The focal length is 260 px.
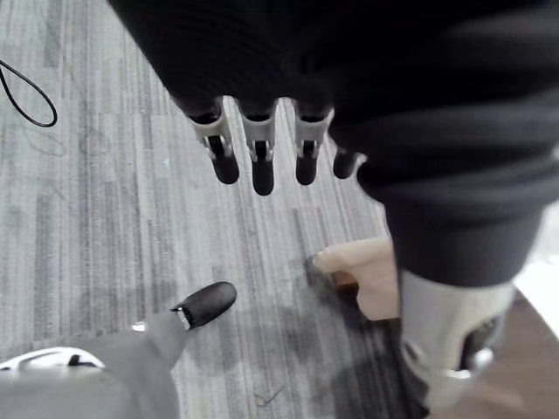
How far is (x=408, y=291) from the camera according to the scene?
0.118 metres

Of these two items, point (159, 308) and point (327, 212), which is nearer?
point (159, 308)

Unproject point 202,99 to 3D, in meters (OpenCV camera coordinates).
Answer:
(-0.029, -0.040, 0.091)

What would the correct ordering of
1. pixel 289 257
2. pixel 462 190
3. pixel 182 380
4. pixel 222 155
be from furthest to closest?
pixel 289 257 > pixel 182 380 > pixel 222 155 > pixel 462 190

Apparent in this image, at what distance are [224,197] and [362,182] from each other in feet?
1.995

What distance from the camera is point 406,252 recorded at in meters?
0.099

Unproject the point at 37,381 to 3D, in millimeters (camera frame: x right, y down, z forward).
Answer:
(-164, 108, 172)

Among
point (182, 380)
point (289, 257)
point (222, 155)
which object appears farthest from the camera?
point (289, 257)

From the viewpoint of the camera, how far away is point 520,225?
7.4 cm

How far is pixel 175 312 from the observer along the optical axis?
0.526 metres

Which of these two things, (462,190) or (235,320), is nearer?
(462,190)

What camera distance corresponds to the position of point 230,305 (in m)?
0.600

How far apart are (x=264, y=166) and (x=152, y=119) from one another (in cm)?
63.3

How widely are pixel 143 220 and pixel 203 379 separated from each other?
362 mm

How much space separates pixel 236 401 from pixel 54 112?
0.753 meters

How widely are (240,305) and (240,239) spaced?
15.4 centimetres

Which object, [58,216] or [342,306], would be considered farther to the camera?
[342,306]

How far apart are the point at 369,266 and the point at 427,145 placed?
500 mm

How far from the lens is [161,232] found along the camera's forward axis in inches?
23.57

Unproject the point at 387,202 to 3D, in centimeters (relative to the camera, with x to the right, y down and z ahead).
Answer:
(3.1, -0.5, 8.3)

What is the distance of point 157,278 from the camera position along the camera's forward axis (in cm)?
57.2

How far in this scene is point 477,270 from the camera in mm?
87

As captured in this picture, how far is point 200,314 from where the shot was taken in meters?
0.546
